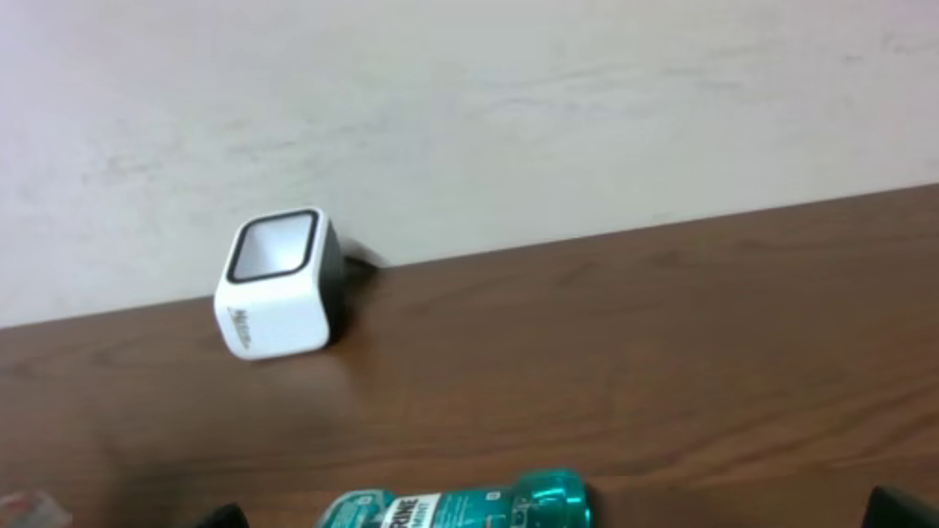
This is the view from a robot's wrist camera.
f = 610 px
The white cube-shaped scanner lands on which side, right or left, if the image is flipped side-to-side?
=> right
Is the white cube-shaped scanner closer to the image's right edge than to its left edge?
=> no
